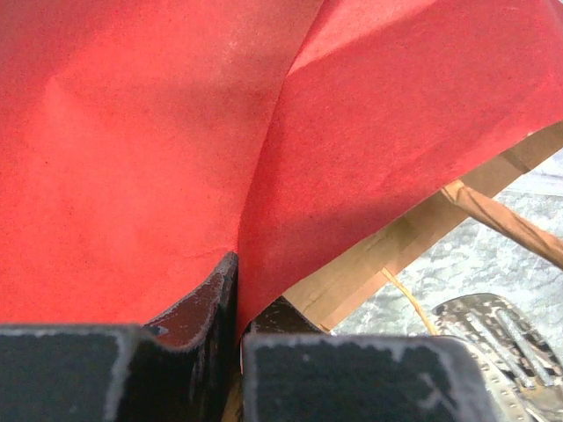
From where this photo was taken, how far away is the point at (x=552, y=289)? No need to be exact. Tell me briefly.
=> The camera is separated from the point at (x=552, y=289) by 41cm.
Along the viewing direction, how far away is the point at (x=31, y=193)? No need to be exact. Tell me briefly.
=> From the viewpoint of this photo, the point at (x=31, y=193) is 20cm away.
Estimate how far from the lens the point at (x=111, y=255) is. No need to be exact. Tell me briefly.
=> Relative to the camera, the point at (x=111, y=255) sits at a depth of 21cm.
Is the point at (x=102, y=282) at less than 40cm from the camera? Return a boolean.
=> true
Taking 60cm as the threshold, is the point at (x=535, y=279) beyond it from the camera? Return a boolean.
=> false
